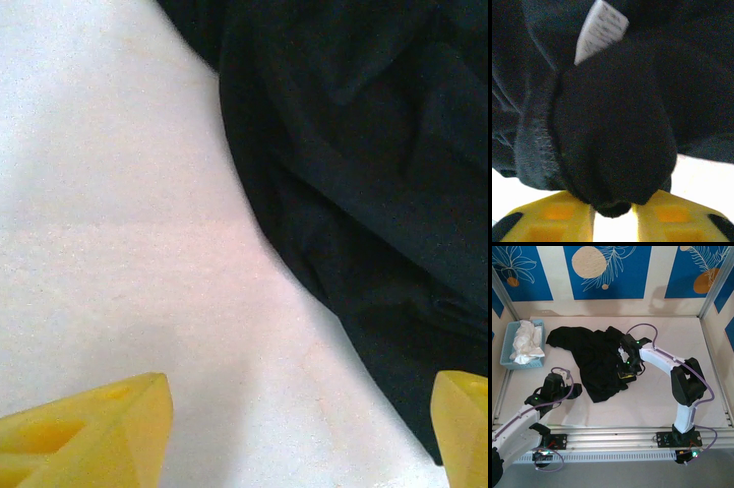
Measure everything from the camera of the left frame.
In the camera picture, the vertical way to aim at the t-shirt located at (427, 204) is up.
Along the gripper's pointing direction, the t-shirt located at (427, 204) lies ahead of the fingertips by 4 inches.
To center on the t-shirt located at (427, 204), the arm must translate right.
